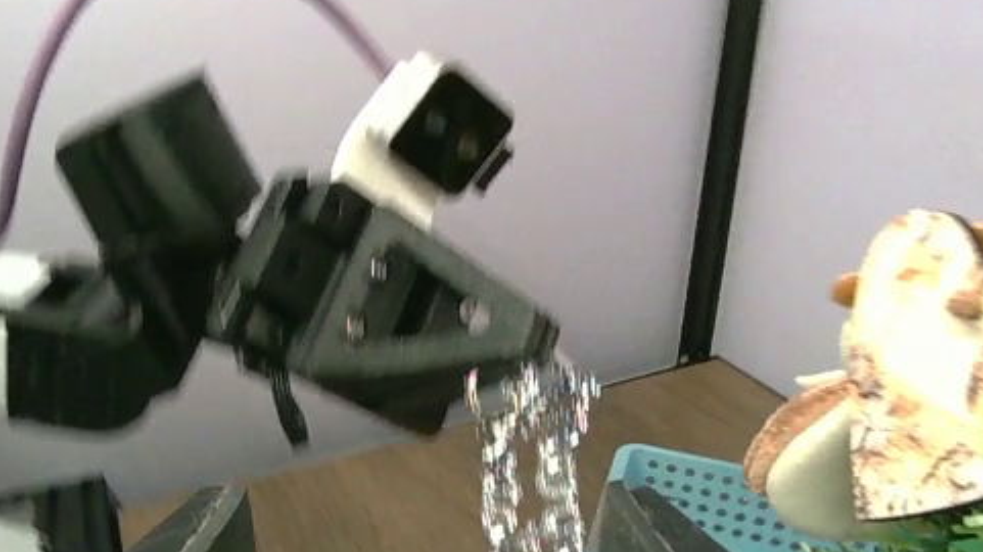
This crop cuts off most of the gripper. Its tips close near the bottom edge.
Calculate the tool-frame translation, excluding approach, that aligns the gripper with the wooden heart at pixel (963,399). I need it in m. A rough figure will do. right: 0.12 / down: 0.04
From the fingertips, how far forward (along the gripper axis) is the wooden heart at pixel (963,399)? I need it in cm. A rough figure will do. 8
